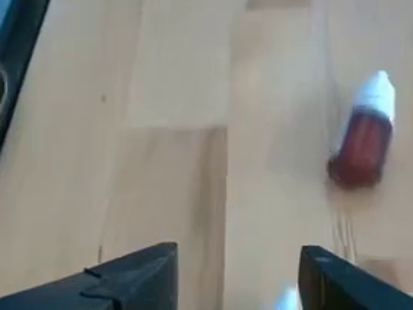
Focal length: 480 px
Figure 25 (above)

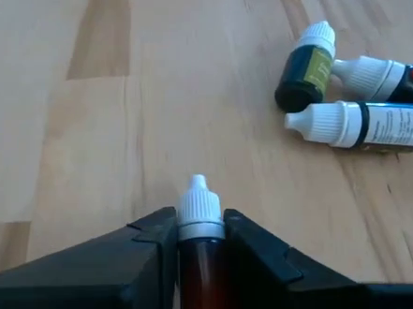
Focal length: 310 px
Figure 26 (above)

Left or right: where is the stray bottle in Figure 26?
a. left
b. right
b.
